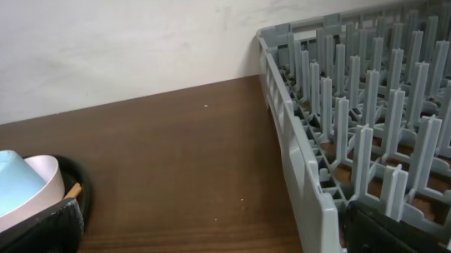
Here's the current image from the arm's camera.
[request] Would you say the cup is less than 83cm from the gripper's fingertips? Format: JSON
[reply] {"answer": true}
